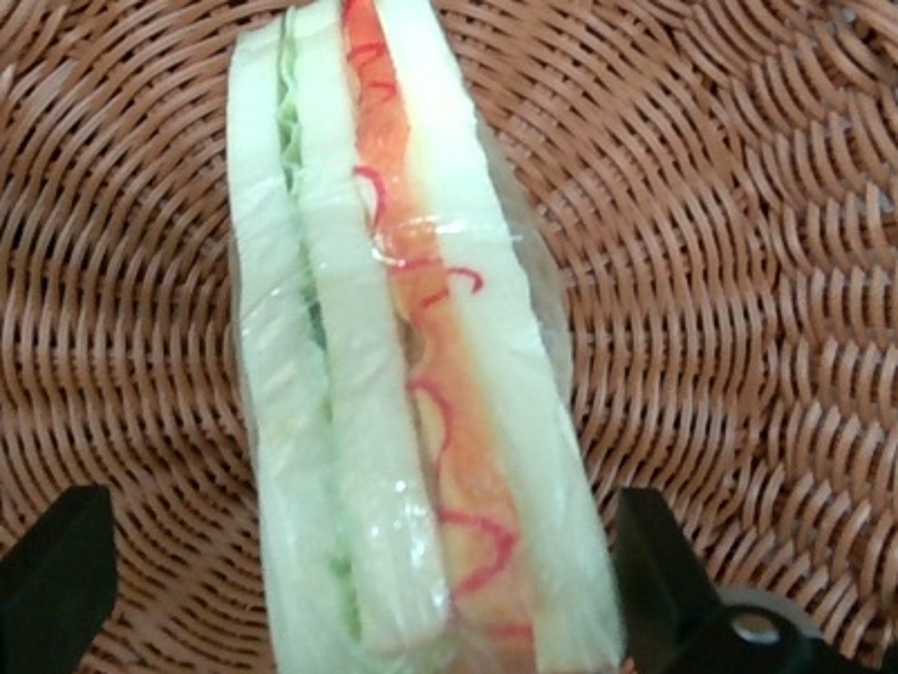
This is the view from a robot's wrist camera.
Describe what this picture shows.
A plastic-wrapped sandwich with green and orange fillings lies on brown wicker, with dark gripper fingers on either side of it.
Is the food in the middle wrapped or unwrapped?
Wrapped in clear film
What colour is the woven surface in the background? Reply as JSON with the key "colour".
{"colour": "brown"}
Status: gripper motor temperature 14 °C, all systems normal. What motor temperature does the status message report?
The gripper motor temperature is 14 °C.
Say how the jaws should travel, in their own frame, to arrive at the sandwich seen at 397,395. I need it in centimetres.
Right by 0.6 cm; up by 3.2 cm; back by 2.8 cm.
